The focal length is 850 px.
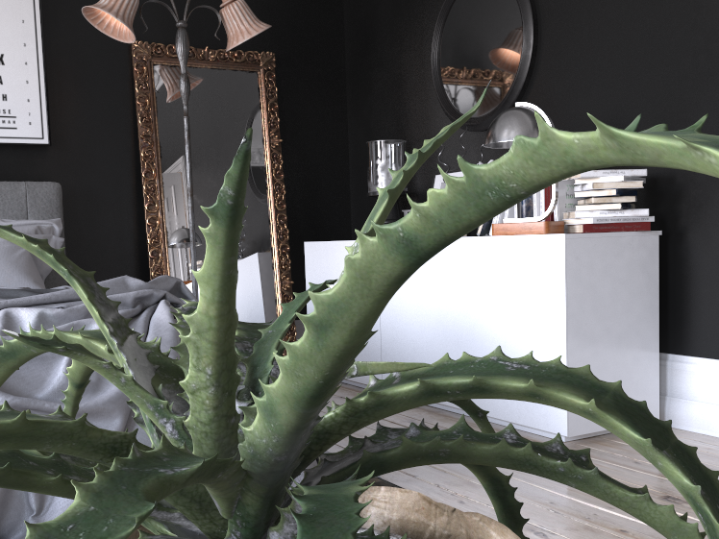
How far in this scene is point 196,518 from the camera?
33 cm

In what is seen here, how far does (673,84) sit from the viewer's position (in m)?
3.78

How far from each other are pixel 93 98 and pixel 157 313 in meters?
2.91

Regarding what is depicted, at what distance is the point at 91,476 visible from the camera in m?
0.32

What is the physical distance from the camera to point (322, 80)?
6.20m

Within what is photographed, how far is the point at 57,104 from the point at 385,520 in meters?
5.31

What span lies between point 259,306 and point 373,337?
1.22 meters

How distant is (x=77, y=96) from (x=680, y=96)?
139 inches

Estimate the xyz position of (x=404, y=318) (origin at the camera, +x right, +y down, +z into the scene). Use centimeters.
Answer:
(24, 26, 455)

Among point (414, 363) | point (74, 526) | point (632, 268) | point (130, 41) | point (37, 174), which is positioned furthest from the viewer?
point (37, 174)

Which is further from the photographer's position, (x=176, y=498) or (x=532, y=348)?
(x=532, y=348)

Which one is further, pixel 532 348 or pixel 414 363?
pixel 532 348

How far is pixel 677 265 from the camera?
379 centimetres

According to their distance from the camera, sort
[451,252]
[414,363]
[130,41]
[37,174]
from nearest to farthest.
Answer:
[414,363] < [451,252] < [130,41] < [37,174]

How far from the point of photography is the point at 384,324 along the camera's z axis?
4.73m

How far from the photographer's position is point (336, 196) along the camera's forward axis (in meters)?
6.27

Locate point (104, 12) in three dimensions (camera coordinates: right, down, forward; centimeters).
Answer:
(-143, -144, 486)

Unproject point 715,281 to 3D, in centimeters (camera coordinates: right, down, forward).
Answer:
(151, 5, 362)

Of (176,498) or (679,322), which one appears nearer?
(176,498)

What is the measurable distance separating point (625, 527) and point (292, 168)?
4069 mm

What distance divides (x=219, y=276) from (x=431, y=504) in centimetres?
21

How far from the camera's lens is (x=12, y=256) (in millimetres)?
4506

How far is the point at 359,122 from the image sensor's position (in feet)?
20.2
